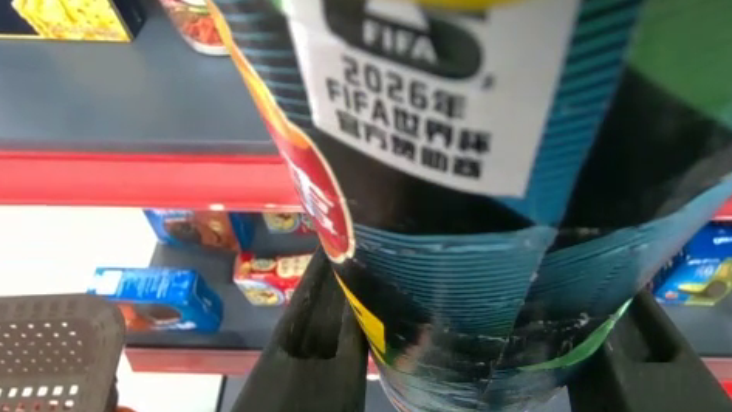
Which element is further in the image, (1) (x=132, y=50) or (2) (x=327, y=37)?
(1) (x=132, y=50)

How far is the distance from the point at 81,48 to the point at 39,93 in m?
0.049

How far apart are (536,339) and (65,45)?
42.5 cm

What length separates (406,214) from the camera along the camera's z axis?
0.167 ft

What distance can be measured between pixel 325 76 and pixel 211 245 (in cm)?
74.0

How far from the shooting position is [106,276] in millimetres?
659

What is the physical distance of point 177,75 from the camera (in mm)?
363

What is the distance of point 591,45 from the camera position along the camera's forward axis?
34 mm

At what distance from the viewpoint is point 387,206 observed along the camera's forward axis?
51 mm

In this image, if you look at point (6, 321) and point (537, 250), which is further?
point (6, 321)

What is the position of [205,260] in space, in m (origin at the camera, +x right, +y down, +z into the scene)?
(-0.225, 0.079, 0.739)

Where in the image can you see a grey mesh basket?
[0,381]

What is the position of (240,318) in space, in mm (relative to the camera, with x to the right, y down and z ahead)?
(-165, 151, 690)

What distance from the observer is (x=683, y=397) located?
0.224ft

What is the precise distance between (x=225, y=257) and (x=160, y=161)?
434 millimetres

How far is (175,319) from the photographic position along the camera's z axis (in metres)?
0.665

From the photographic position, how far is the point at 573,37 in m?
0.034

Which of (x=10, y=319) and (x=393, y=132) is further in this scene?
(x=10, y=319)
